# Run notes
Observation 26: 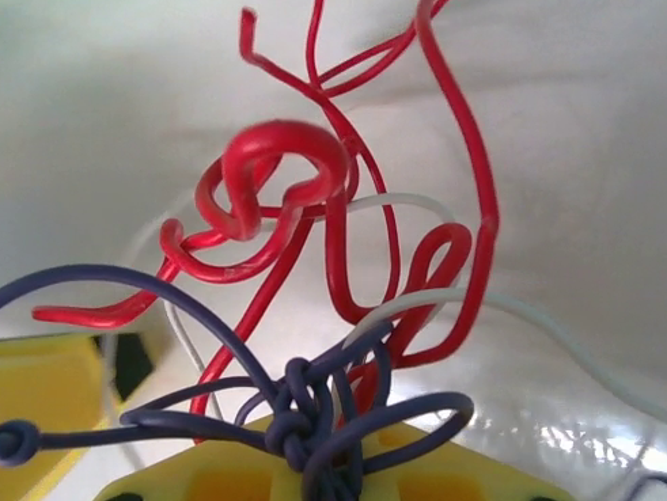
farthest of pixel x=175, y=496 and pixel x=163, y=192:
pixel x=163, y=192
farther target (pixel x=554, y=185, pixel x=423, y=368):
pixel x=423, y=368
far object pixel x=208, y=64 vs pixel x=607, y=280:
pixel x=208, y=64
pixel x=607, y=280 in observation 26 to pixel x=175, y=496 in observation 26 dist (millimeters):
90
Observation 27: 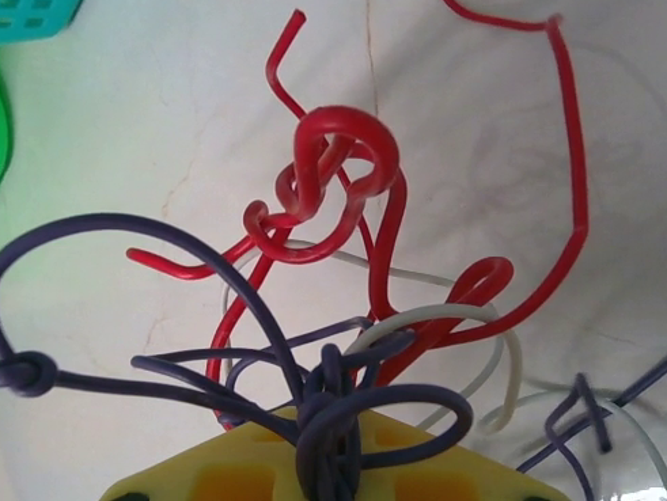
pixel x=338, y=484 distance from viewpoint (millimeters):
62
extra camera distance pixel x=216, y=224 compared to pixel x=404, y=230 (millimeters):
49
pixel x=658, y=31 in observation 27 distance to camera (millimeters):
102
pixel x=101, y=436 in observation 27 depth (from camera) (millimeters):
276
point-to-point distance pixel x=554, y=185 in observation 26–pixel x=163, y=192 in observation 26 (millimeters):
118
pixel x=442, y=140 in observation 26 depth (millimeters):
122
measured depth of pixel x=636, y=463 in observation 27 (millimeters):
116
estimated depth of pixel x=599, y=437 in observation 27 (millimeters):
120
